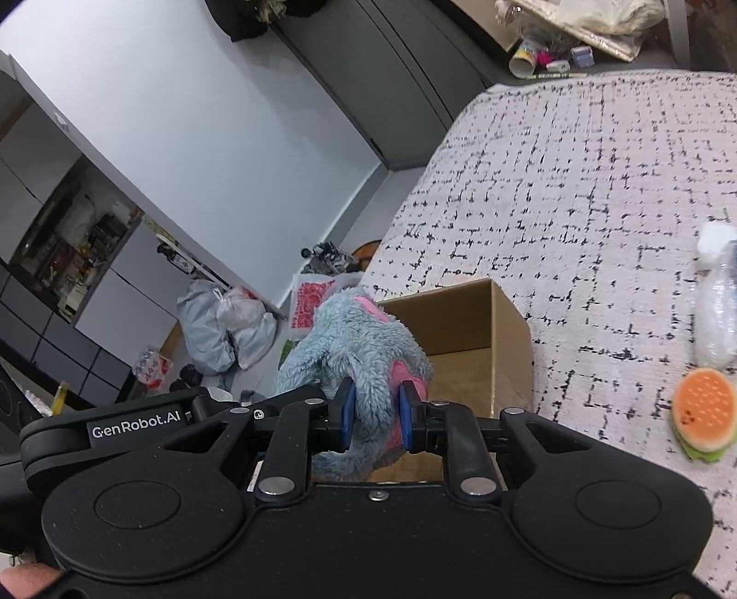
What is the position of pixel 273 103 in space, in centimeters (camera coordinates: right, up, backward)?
(-42.4, 81.7, -118.5)

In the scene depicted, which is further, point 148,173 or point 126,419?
point 148,173

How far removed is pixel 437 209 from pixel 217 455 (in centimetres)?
42.9

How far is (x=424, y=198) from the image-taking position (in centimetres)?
47.2

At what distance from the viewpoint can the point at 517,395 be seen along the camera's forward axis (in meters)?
0.202

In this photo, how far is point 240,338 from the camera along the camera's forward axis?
1.299 metres

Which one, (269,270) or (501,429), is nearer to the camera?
(501,429)

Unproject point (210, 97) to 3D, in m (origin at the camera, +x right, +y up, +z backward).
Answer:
(-0.625, 0.770, -1.004)

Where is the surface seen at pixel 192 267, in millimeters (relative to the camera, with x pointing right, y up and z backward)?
(-812, 161, -1353)

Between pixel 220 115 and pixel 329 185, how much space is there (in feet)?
1.853

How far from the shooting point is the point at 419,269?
0.405 m

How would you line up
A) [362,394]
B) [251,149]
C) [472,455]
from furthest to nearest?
[251,149]
[362,394]
[472,455]

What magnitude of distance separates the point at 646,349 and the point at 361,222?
1.377 metres

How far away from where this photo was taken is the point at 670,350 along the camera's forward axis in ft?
0.604

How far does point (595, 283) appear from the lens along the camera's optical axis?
255 millimetres

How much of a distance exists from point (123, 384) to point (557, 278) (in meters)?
2.856

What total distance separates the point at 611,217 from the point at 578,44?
1.782 feet

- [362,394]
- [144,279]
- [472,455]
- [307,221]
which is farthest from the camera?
[144,279]

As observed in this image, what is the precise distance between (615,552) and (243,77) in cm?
150.7

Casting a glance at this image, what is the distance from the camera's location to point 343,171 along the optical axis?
147.4 centimetres

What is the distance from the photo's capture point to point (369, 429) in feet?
0.423

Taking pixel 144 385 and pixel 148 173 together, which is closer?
pixel 148 173

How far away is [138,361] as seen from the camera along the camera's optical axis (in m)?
1.860
